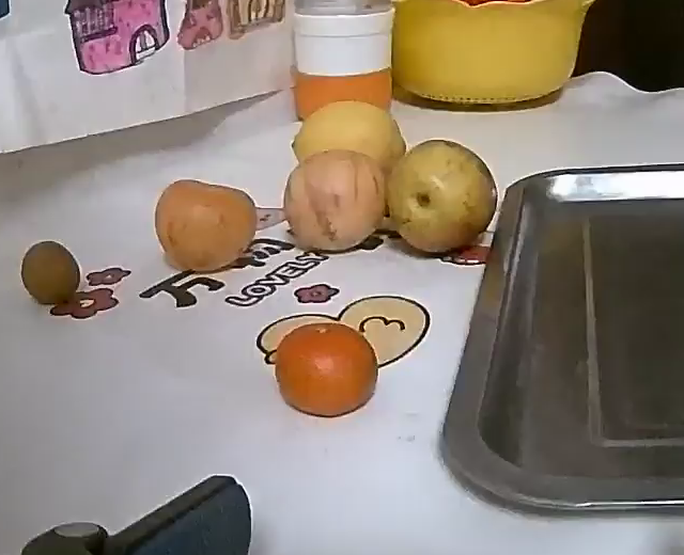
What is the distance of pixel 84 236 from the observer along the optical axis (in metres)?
0.44

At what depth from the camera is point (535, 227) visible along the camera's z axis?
40.5 cm

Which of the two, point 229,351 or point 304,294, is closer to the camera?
point 229,351

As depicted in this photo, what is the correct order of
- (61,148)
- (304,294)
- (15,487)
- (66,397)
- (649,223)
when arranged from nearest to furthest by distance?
(15,487) < (66,397) < (304,294) < (649,223) < (61,148)

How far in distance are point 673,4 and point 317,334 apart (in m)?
0.86

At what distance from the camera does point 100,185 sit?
0.51 m

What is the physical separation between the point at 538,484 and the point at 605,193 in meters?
0.28

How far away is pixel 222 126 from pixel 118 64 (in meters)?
0.12

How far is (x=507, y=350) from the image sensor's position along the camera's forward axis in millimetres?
280

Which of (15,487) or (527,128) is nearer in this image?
(15,487)

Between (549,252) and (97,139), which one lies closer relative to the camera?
(549,252)

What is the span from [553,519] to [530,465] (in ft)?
0.08

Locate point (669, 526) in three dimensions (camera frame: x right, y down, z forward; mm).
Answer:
(85, 67, 191)

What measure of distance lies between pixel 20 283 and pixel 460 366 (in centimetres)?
23.4

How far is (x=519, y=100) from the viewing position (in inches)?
26.84

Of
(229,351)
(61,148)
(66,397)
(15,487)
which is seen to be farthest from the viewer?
(61,148)

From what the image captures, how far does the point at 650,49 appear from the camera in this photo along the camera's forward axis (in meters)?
0.95

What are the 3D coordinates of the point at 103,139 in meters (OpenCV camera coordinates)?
(-0.161, -0.090, 0.510)

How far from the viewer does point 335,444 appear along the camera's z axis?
0.24 m

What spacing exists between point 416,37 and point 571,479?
1.698 ft

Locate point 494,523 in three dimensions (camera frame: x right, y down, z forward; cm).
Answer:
(3.9, 6.6, 20.3)

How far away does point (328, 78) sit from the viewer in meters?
0.63

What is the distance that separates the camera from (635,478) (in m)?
0.20
